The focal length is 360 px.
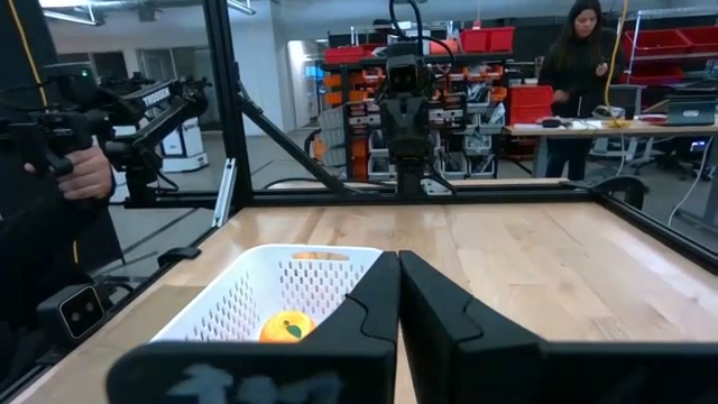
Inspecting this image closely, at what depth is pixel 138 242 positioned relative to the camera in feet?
8.55

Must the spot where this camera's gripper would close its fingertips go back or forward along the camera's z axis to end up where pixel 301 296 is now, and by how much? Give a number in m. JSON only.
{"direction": "forward", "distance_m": 0.277}

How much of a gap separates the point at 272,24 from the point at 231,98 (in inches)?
177.20

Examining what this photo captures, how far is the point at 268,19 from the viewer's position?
15.031 ft

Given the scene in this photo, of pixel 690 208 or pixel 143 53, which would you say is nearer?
pixel 690 208

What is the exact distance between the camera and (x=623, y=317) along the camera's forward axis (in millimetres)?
371

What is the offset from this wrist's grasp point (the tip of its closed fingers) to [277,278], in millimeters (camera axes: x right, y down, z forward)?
(-98, 62, 276)

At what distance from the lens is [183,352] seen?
33 mm

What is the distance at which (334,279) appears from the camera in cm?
37.2

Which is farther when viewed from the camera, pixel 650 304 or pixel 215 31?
pixel 215 31

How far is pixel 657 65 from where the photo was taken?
3.49 metres

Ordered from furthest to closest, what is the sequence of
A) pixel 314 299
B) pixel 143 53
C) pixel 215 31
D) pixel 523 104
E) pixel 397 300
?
pixel 143 53
pixel 523 104
pixel 215 31
pixel 314 299
pixel 397 300

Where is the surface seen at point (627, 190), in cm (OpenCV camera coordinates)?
(51.5, -2.5, 68.7)

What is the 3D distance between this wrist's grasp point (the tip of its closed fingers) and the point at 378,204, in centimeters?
63.6

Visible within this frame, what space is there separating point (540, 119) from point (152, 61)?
4393mm

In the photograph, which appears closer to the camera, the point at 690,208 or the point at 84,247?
the point at 84,247

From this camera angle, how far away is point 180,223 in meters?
3.00

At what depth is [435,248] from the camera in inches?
21.33

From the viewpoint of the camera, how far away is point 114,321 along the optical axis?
1.299 ft

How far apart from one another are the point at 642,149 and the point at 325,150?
2897 millimetres

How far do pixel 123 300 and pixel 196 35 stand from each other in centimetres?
477.4

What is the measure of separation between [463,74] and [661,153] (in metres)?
2.72

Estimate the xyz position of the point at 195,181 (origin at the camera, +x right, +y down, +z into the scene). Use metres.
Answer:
(-1.602, -0.215, 3.509)

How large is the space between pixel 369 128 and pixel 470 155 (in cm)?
179.3

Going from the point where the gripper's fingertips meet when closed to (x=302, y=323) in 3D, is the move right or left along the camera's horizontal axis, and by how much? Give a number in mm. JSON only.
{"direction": "left", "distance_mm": 60}

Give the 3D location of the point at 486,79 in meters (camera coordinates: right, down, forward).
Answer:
(0.730, -0.716, 2.072)

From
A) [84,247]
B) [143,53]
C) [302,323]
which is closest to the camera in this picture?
[302,323]
